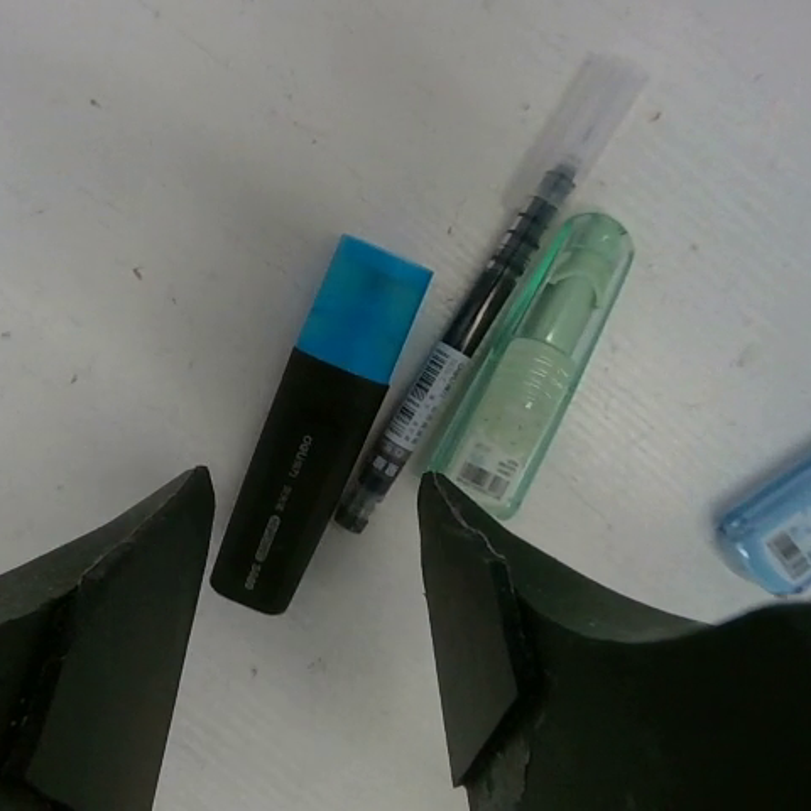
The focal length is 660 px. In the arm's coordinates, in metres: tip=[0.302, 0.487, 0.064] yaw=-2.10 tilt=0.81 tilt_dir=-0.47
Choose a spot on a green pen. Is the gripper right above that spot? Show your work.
Green pen: at (507, 414)
Spot straight below the gripper: (324, 470)
Offset right in the picture ≈ 0.048 m
Offset up in the picture ≈ 0.015 m
Picture right, in the arm's axes = (cos(yaw), sin(yaw)) = (cos(-2.10), sin(-2.10)) = (-0.505, -0.863)
Picture up, in the arm's axes = (-sin(yaw), cos(yaw)) = (0.863, -0.505)
Move = offset right * picture right + offset up * picture up = 0.048 * (-0.505, -0.863) + 0.015 * (0.863, -0.505) = (-0.011, -0.049) m
Goal = tip + move = (0.302, 0.487) + (-0.011, -0.049) = (0.291, 0.438) m
Length of the move = sqrt((-0.011)^2 + (-0.049)^2) = 0.050 m
Lined up (within 0.02 m)? 0.050 >= 0.02, so no
